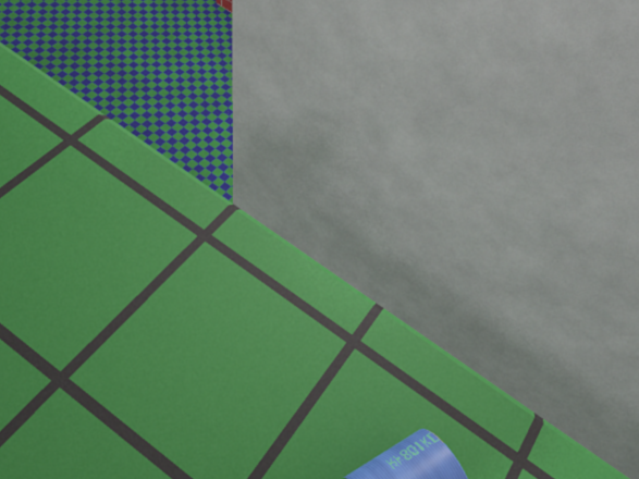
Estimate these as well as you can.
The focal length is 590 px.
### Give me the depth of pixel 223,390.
About 13.3 centimeters

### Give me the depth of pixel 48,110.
About 16.4 centimeters

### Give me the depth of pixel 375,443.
About 13.1 centimeters

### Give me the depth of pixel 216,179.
About 113.1 centimeters

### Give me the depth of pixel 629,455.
About 78.3 centimeters

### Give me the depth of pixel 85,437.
About 12.5 centimeters

